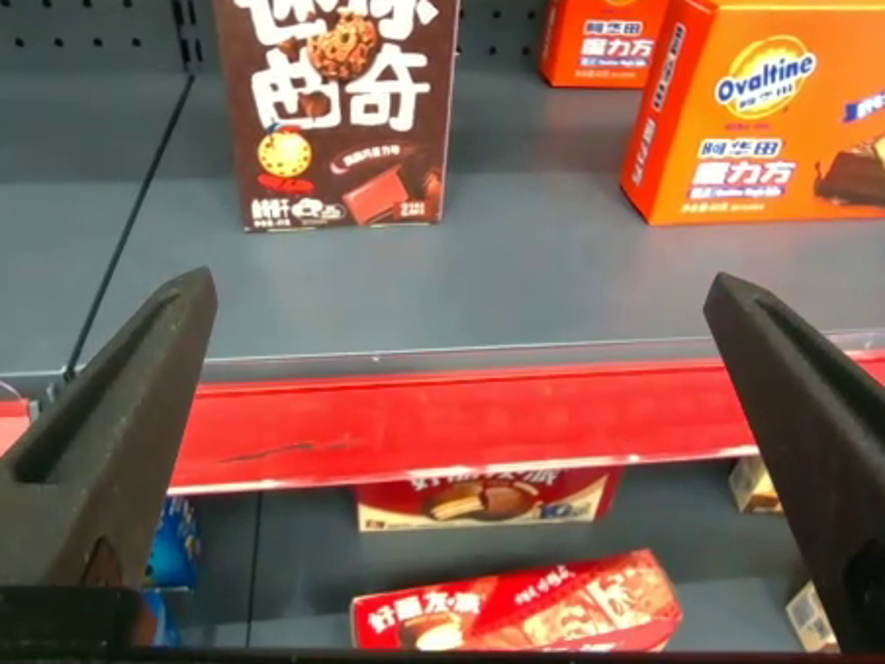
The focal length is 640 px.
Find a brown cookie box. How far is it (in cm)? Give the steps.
Pixel: (335, 87)
Endpoints: (230, 95), (451, 95)
Size in pixels = 451 - 230 = 221 px
Actual size ~ 9.4 cm
Depth = focal length * actual size / size in pixels = 640 * 9.4 / 221 = 27.2 cm
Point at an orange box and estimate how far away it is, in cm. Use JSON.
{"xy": [835, 96], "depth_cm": 28.2}
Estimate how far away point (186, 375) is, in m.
0.11
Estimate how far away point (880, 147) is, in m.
0.30
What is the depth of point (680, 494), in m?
0.69
